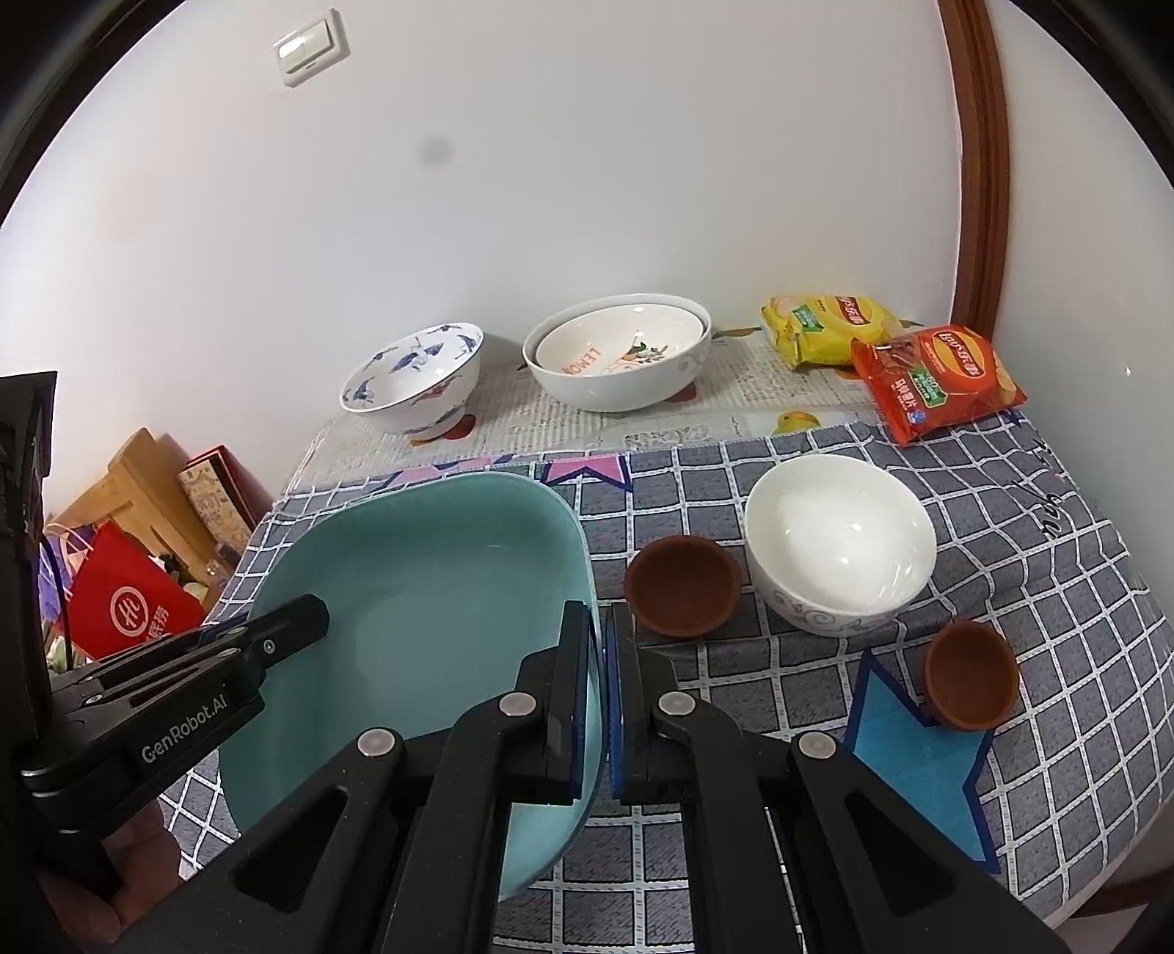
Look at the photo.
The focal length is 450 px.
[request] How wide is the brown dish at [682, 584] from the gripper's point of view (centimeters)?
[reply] Approximately 7.1 cm.
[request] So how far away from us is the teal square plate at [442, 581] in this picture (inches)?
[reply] I'd say 6.2 in.
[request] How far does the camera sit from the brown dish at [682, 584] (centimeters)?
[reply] Approximately 28.1 cm.
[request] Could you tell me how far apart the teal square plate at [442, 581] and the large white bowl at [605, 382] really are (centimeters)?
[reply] I get 27.1 cm.
